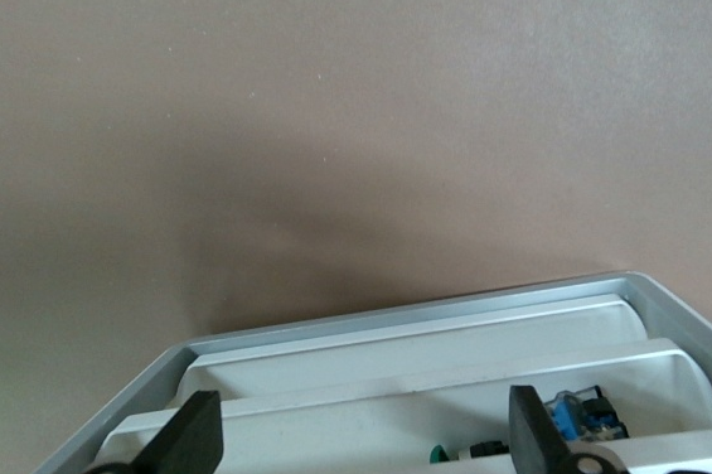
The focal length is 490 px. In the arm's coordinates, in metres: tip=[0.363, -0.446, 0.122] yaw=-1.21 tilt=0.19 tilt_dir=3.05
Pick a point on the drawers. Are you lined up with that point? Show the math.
Drawers: pixel (408, 421)
Spot straight below the gripper: (399, 266)
Error right in the image ≈ 0.010 m
Error up in the image ≈ -0.035 m
Image right, in the arm's axes = (cos(yaw), sin(yaw)) = (cos(-1.21), sin(-1.21)) = (0.353, -0.936)
Image up, in the arm's axes = (-sin(yaw), cos(yaw)) = (0.936, 0.353)
Move = error right × image right + error up × image up = 0.010 × (0.353, -0.936) + (-0.035) × (0.936, 0.353) = (-0.029, -0.022) m
Goal = tip + move = (0.363, -0.446) + (-0.029, -0.022) = (0.334, -0.468) m
Length of the move = √((-0.029)² + (-0.022)²) = 0.036 m
Lined up (within 0.02 m)? 0.036 ≥ 0.02, so no
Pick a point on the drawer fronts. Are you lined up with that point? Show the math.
Drawer fronts: pixel (371, 409)
Spot straight below the gripper: (399, 266)
Error right in the image ≈ -0.006 m
Error up in the image ≈ -0.029 m
Image right, in the arm's axes = (cos(yaw), sin(yaw)) = (cos(-1.21), sin(-1.21)) = (0.353, -0.936)
Image up, in the arm's axes = (-sin(yaw), cos(yaw)) = (0.936, 0.353)
Move = error right × image right + error up × image up = -0.006 × (0.353, -0.936) + (-0.029) × (0.936, 0.353) = (-0.029, -0.005) m
Goal = tip + move = (0.363, -0.446) + (-0.029, -0.005) = (0.334, -0.451) m
Length of the move = √((-0.029)² + (-0.005)²) = 0.029 m
Lined up (within 0.02 m)? 0.029 ≥ 0.02, so no
